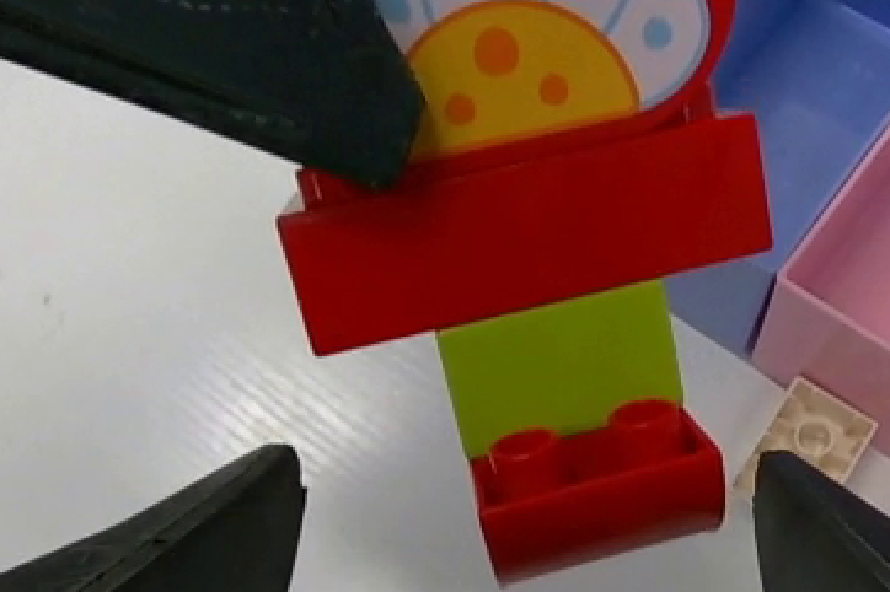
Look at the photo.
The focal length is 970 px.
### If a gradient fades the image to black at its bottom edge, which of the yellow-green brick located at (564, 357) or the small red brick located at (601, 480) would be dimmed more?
The small red brick.

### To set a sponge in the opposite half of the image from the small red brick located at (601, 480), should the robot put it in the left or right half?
Left.

